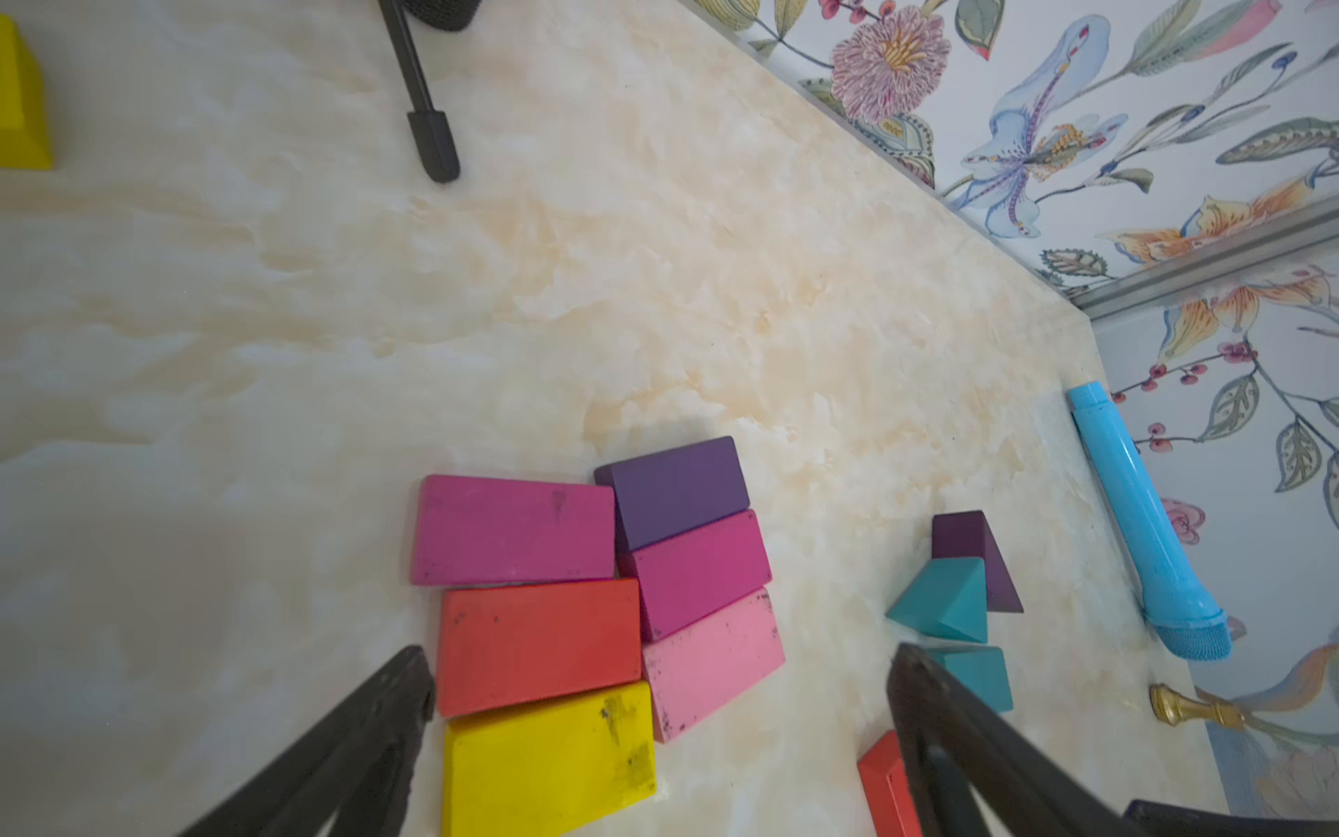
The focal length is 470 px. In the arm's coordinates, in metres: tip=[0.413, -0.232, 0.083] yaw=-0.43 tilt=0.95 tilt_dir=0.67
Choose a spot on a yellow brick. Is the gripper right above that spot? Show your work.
Yellow brick: at (555, 762)
Spot straight below the gripper: (560, 645)
Gap right in the image: about 0.001 m
Gap up in the image: about -0.028 m
Image right, in the arm's axes = (cos(yaw), sin(yaw)) = (cos(-0.43), sin(-0.43)) = (0.909, -0.417)
Image up, in the arm's axes = (-sin(yaw), cos(yaw)) = (0.417, 0.909)
Move = gap right * image right + gap up * image up = 0.001 * (0.909, -0.417) + (-0.028) * (0.417, 0.909) = (-0.011, -0.026) m
Target = tip + move = (0.413, -0.232) + (-0.011, -0.026) = (0.402, -0.258) m
Length of the move = sqrt((-0.011)^2 + (-0.026)^2) = 0.028 m
Lined up (within 0.02 m)? 0.028 >= 0.02, so no
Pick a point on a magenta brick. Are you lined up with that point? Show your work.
Magenta brick: at (499, 530)
Spot straight below the gripper: (560, 645)
Gap right in the image: about -0.022 m
Gap up in the image: about 0.031 m
Image right, in the arm's axes = (cos(yaw), sin(yaw)) = (cos(-0.43), sin(-0.43)) = (0.909, -0.417)
Image up, in the arm's axes = (-sin(yaw), cos(yaw)) = (0.417, 0.909)
Move = gap right * image right + gap up * image up = -0.022 * (0.909, -0.417) + 0.031 * (0.417, 0.909) = (-0.007, 0.037) m
Target = tip + move = (0.413, -0.232) + (-0.007, 0.037) = (0.406, -0.195) m
Length of the move = sqrt((-0.007)^2 + 0.037^2) = 0.038 m
Lined up (within 0.02 m)? 0.038 >= 0.02, so no
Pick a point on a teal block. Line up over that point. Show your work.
Teal block: at (941, 605)
Spot straight below the gripper: (560, 645)
Gap right in the image: about 0.190 m
Gap up in the image: about 0.007 m
Image right, in the arm's axes = (cos(yaw), sin(yaw)) = (cos(-0.43), sin(-0.43)) = (0.909, -0.417)
Image up, in the arm's axes = (-sin(yaw), cos(yaw)) = (0.417, 0.909)
Move = gap right * image right + gap up * image up = 0.190 * (0.909, -0.417) + 0.007 * (0.417, 0.909) = (0.176, -0.073) m
Target = tip + move = (0.413, -0.232) + (0.176, -0.073) = (0.589, -0.305) m
Length of the move = sqrt(0.176^2 + (-0.073)^2) = 0.191 m
Lined up already (within 0.02 m)? 0.191 >= 0.02, so no
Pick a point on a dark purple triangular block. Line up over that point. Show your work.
Dark purple triangular block: at (959, 533)
Spot straight below the gripper: (560, 645)
Gap right in the image: about 0.236 m
Gap up in the image: about 0.042 m
Image right, in the arm's axes = (cos(yaw), sin(yaw)) = (cos(-0.43), sin(-0.43)) = (0.909, -0.417)
Image up, in the arm's axes = (-sin(yaw), cos(yaw)) = (0.417, 0.909)
Move = gap right * image right + gap up * image up = 0.236 * (0.909, -0.417) + 0.042 * (0.417, 0.909) = (0.232, -0.060) m
Target = tip + move = (0.413, -0.232) + (0.232, -0.060) = (0.645, -0.292) m
Length of the move = sqrt(0.232^2 + (-0.060)^2) = 0.240 m
Lined up already (within 0.02 m)? 0.240 >= 0.02, so no
